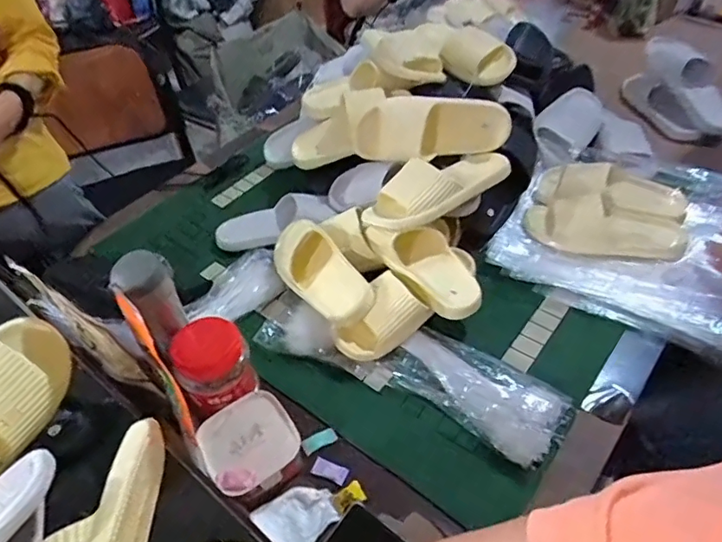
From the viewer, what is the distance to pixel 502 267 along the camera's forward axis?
2.844ft

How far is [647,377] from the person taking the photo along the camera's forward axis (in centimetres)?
75.8

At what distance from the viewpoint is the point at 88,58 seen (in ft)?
6.30

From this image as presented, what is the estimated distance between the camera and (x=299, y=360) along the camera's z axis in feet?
2.53

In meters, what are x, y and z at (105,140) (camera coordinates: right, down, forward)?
(-1.053, -0.536, 2.147)

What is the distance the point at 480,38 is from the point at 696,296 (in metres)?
0.54

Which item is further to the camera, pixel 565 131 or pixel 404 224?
pixel 565 131

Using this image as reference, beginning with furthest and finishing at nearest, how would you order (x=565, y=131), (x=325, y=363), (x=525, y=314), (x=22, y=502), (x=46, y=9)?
(x=46, y=9), (x=565, y=131), (x=525, y=314), (x=325, y=363), (x=22, y=502)

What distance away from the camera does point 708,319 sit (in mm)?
755

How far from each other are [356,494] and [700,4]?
165.6 cm

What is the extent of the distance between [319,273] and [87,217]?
0.52 m

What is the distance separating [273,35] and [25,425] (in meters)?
1.41

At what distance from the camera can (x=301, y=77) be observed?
5.326ft

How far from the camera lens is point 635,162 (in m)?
0.94

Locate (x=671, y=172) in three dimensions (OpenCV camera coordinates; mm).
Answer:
(515, -163, 866)

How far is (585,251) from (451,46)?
1.435 ft

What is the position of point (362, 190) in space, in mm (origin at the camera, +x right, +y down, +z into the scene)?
(2, -140, 909)

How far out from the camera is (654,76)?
1.26 meters

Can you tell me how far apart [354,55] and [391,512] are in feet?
2.94

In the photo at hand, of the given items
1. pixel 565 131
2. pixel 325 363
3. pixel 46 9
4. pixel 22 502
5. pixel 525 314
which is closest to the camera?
pixel 22 502

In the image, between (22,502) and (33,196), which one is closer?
(22,502)

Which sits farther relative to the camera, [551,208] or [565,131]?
[565,131]

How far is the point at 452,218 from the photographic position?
0.93 m
